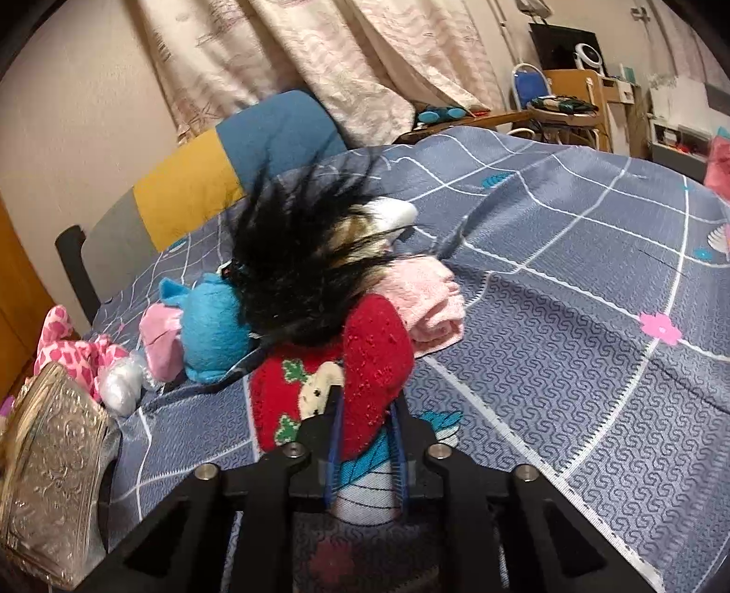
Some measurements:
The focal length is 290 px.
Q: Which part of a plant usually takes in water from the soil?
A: The roots
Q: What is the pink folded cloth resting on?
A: The pink folded cloth is resting on the blue bed cover.
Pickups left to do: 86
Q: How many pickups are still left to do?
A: 86 pickups
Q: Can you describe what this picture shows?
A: A dark gripper reaches toward a pile of soft items, including a red piece and something with black hair, on a bed with a blue patterned cover.
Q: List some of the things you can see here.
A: Bed, curtains, pink cloth, blue soft toy, chair, gripper
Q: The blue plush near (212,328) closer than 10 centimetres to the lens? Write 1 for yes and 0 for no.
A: 0
